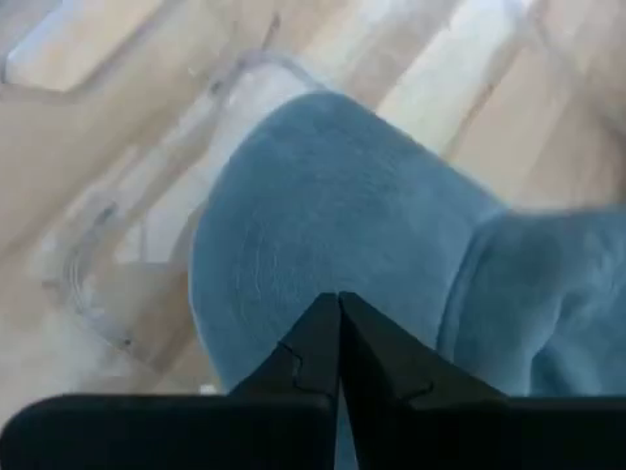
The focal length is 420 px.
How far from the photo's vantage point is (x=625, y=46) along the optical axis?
0.970ft

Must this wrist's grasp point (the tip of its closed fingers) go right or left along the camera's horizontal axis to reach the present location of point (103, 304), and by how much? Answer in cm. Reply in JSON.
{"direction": "left", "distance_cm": 8.2}

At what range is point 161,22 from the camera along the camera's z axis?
0.557 ft

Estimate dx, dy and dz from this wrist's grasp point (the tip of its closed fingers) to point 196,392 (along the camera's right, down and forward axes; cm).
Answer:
(-5.0, 4.1, 4.9)

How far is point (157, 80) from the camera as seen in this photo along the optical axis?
16.6cm

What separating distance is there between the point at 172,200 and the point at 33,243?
0.05 metres

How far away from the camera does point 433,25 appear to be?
22.9 cm

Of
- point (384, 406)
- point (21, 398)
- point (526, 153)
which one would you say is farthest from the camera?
point (526, 153)

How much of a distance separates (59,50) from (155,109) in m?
0.04

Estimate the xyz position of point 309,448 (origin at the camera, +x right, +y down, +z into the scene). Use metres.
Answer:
(0.000, 0.018, 0.035)

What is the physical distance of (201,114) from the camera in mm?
172

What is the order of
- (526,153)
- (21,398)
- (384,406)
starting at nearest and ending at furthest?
(384,406), (21,398), (526,153)

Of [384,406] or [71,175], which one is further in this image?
[71,175]

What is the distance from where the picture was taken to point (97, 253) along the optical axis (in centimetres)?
15.0

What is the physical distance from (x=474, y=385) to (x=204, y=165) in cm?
13.7

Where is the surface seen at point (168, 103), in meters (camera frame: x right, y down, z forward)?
(-0.058, -0.053, 0.167)

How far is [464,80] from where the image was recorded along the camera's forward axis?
23.3 centimetres

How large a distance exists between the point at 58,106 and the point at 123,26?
42 millimetres

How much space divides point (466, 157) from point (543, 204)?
0.195 feet

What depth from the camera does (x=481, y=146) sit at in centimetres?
23.2

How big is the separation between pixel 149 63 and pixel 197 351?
116mm

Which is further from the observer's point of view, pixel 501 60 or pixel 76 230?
pixel 501 60

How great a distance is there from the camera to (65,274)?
0.475 feet

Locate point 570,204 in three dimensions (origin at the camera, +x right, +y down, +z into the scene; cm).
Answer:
(15.3, -1.8, 25.6)

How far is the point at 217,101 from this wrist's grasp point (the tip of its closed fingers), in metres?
0.11

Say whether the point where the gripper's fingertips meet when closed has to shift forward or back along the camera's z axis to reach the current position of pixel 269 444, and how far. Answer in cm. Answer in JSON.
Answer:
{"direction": "back", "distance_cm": 7.5}

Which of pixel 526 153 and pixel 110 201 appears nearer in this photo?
pixel 110 201
